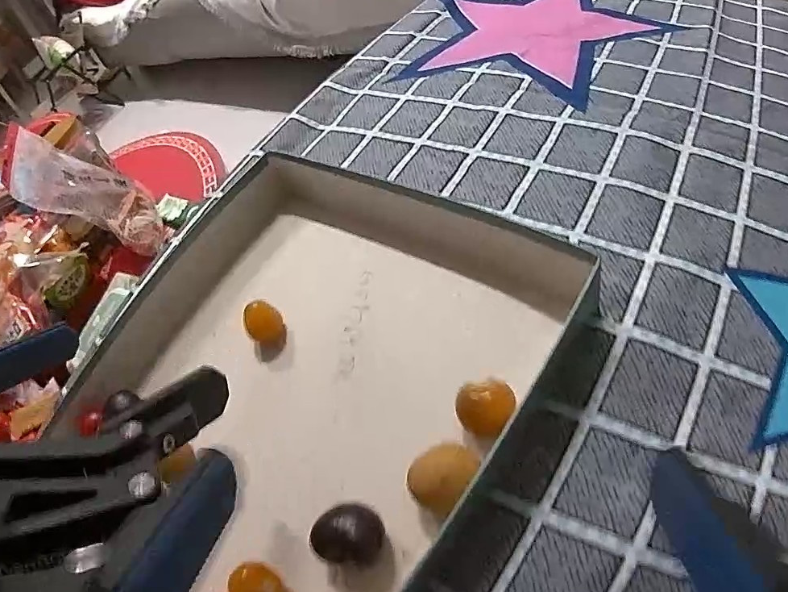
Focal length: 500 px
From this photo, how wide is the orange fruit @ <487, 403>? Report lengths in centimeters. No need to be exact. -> 2 centimeters
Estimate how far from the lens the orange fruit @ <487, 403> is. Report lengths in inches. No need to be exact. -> 7 inches
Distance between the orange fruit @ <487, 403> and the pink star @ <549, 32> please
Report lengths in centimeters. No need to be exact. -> 32 centimeters
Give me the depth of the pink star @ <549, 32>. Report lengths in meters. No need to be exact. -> 0.35 meters
